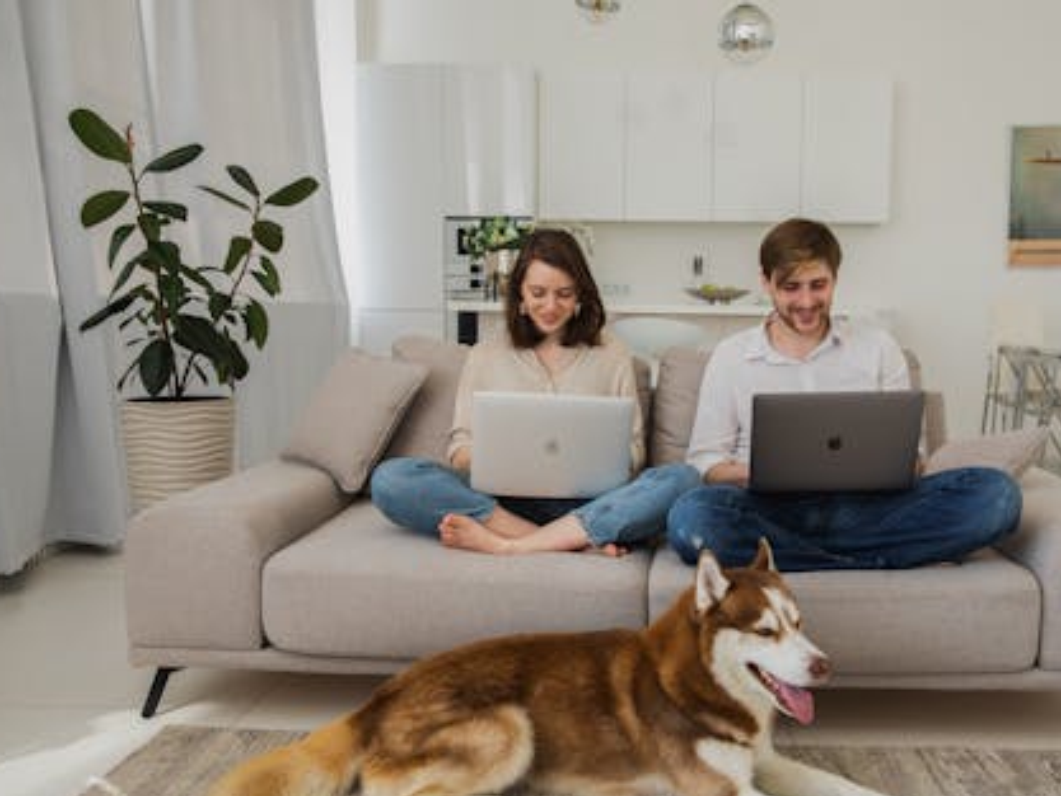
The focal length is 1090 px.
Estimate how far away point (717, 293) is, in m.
6.227
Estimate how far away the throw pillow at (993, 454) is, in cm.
259.4
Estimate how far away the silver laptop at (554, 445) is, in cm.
240.2
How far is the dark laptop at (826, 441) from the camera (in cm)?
225.2
